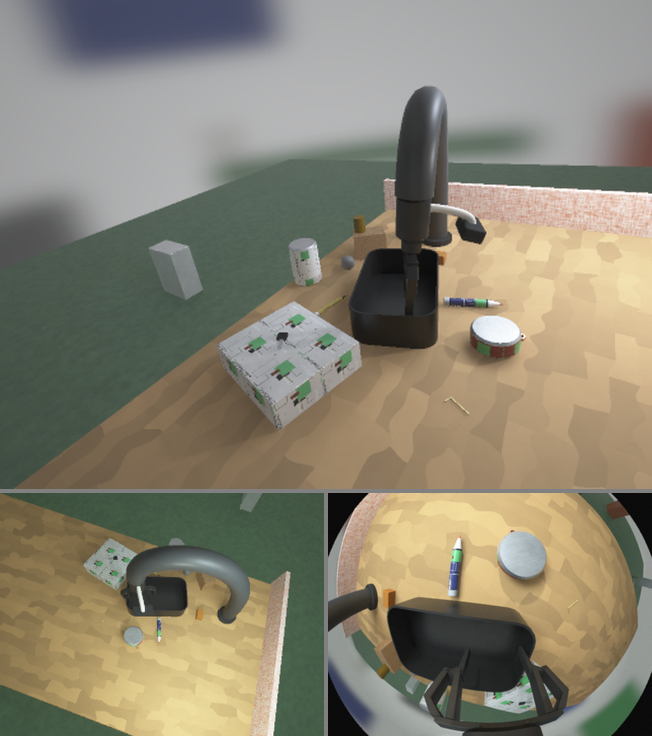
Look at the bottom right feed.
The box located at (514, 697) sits 22.8 cm from the camera.
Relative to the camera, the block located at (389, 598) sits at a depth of 17.7 cm.
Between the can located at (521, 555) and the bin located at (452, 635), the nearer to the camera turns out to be the can.
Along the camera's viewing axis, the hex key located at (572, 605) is 19.9 cm out.
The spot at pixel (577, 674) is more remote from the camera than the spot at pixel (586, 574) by 11.8 cm.
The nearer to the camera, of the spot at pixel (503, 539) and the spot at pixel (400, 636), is the spot at pixel (503, 539).
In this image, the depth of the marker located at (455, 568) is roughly 16.8 cm.
